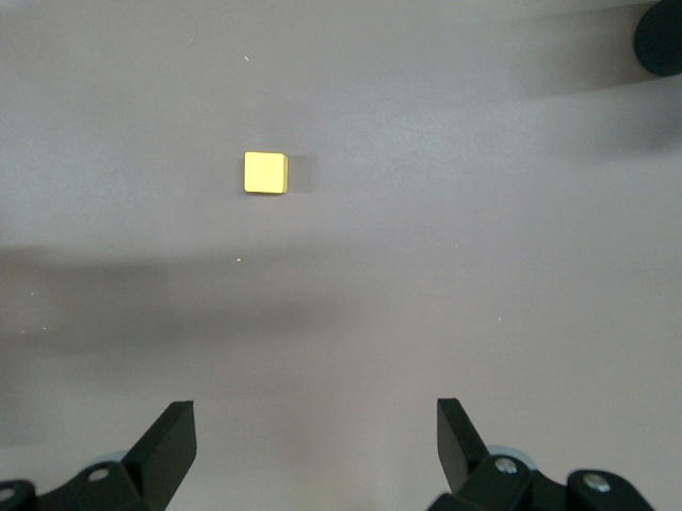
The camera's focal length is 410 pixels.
Operator: What's the spatial distance between the spot at x=146, y=351 and the block near x=264, y=172?
(A) 1468 millimetres
(B) 697 millimetres
(C) 331 millimetres
Robot: C
Operator: Where along the depth axis is the spot at x=146, y=351, counting from the camera?
(A) 304 millimetres
(B) 617 millimetres
Robot: B
Operator: Is the spot at x=501, y=309 at a shallower depth than the block near x=264, y=172?
(A) Yes
(B) No
Robot: B
